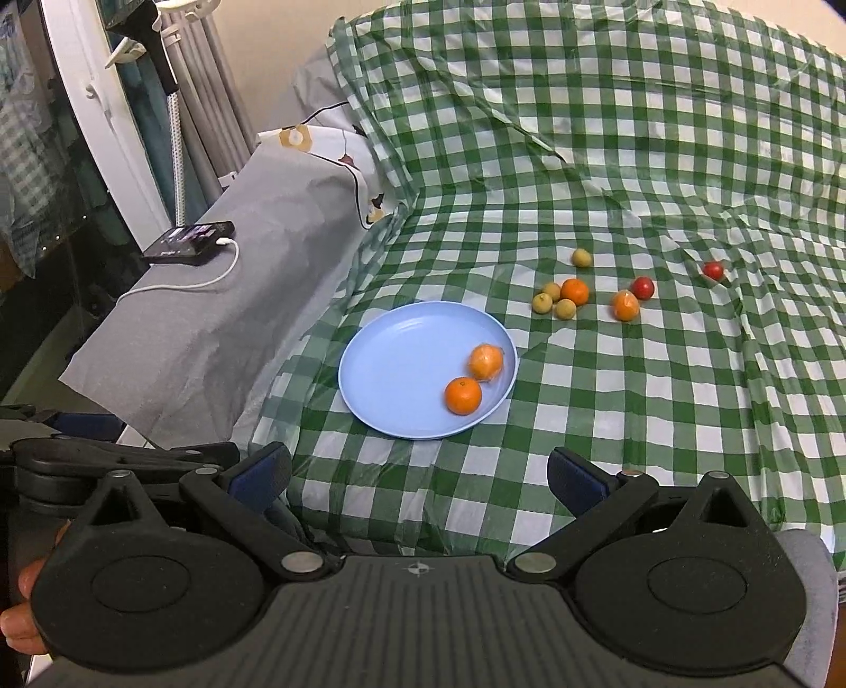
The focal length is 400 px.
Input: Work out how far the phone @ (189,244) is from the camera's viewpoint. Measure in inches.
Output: 17.0 in.
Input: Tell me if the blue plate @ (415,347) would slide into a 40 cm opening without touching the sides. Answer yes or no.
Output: Yes.
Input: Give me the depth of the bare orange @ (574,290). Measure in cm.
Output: 48.2 cm.
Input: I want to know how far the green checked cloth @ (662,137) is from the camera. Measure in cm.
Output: 54.1 cm.
